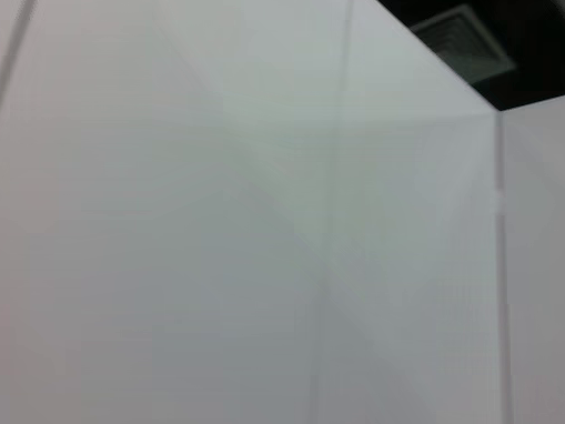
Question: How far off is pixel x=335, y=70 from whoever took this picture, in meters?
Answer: 0.915 m

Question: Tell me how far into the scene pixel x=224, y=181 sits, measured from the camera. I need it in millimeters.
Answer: 698 mm

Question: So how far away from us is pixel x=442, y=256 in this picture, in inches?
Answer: 38.5 in

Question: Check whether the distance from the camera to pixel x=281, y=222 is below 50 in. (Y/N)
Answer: Y

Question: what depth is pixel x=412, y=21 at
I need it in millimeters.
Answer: 3671 mm

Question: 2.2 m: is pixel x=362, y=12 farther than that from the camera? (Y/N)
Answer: N

